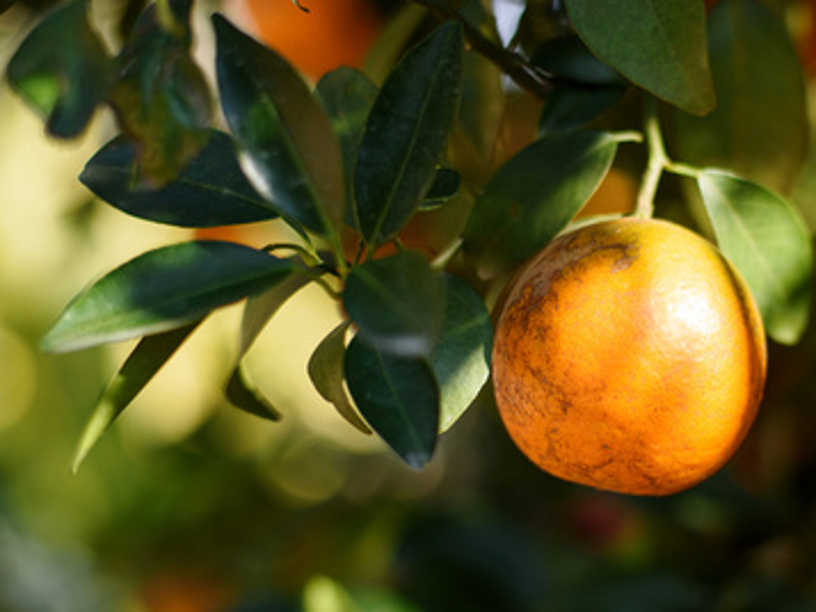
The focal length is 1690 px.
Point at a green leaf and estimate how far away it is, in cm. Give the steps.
Position in the image: (163, 293)
Edges: (42, 339), (282, 259)
Span in pixels = sqrt((282 - 42)**2 + (339 - 259)**2) = 253 px
Real span ~ 5.9 cm
Distance from the camera = focal length * real span / span in pixels = 1690 * 5.9 / 253 = 39.4 cm
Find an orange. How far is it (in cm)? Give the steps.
Position in the image: (629, 357)
Edges: (602, 222), (654, 492)
Span in pixels = sqrt((654 - 602)**2 + (492 - 222)**2) = 275 px
Real span ~ 6.8 cm
Distance from the camera = focal length * real span / span in pixels = 1690 * 6.8 / 275 = 41.8 cm
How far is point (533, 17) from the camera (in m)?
0.506
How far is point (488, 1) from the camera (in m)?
0.475
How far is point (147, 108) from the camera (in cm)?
35.5
